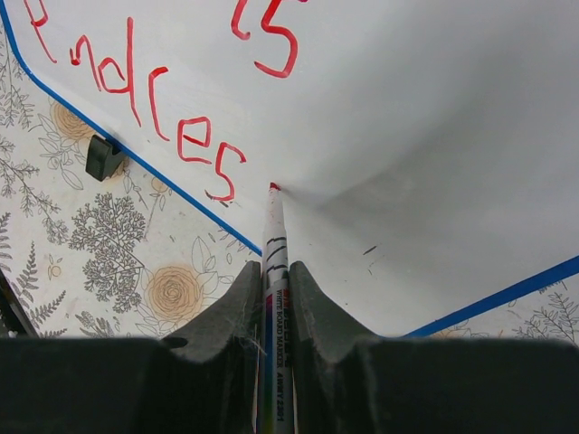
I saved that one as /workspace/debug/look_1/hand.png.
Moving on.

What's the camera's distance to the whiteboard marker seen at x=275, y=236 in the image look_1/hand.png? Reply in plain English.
The whiteboard marker seen at x=275, y=236 in the image look_1/hand.png is at a depth of 15.6 centimetres.

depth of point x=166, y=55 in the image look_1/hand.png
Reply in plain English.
Looking through the camera, point x=166, y=55 in the image look_1/hand.png is about 17.5 centimetres away.

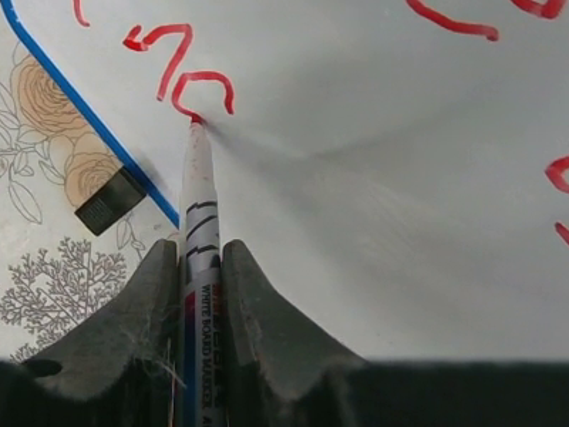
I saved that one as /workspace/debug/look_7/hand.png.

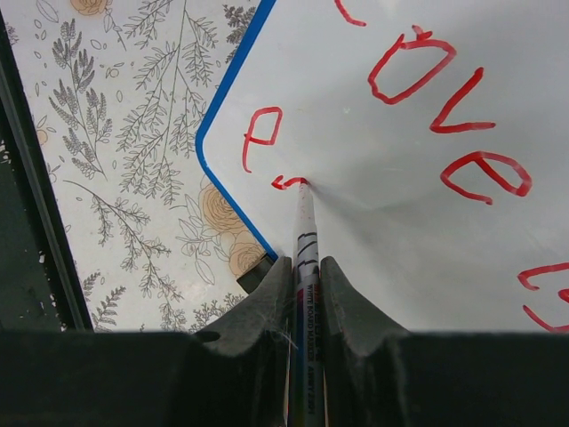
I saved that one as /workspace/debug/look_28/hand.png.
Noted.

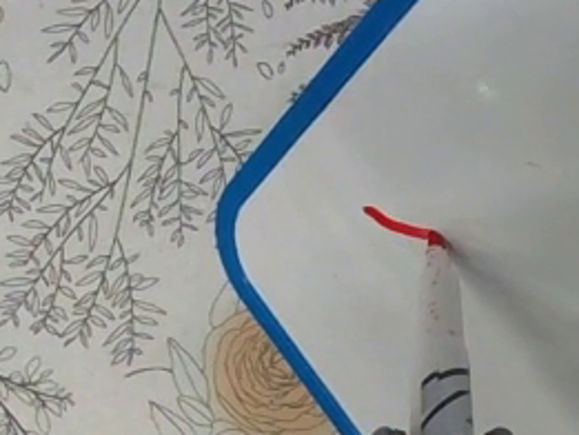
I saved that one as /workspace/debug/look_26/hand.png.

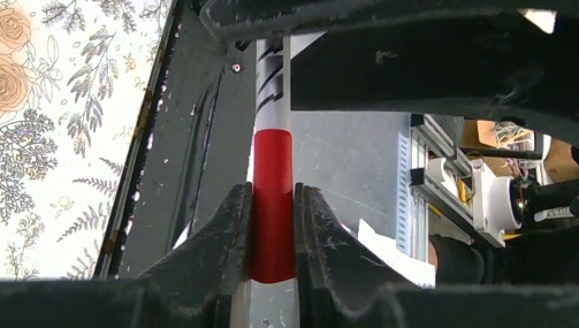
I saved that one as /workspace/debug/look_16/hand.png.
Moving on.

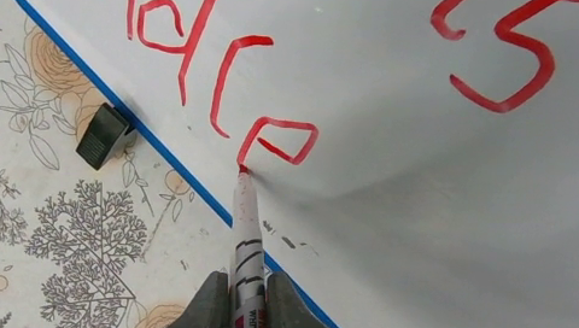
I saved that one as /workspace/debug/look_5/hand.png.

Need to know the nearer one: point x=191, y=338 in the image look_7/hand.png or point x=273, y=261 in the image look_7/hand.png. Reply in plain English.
Of point x=191, y=338 in the image look_7/hand.png and point x=273, y=261 in the image look_7/hand.png, nearest the camera position is point x=191, y=338 in the image look_7/hand.png.

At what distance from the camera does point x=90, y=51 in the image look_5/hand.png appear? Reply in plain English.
The estimated depth of point x=90, y=51 in the image look_5/hand.png from the camera is 20.9 centimetres.

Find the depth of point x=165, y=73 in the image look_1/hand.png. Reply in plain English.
Point x=165, y=73 in the image look_1/hand.png appears at a camera distance of 18.3 centimetres.

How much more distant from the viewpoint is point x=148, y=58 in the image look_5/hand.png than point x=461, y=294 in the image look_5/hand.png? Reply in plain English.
Measured from the camera, point x=148, y=58 in the image look_5/hand.png sits behind point x=461, y=294 in the image look_5/hand.png by 2.9 centimetres.

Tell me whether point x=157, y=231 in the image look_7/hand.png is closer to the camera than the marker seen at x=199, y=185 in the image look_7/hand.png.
No

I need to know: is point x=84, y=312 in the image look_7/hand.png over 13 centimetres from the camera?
Yes

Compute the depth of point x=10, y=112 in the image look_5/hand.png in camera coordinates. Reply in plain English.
The z-distance from the camera to point x=10, y=112 in the image look_5/hand.png is 24.3 centimetres.

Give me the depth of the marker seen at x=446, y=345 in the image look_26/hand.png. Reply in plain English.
From the lens, the marker seen at x=446, y=345 in the image look_26/hand.png is about 15.7 centimetres away.

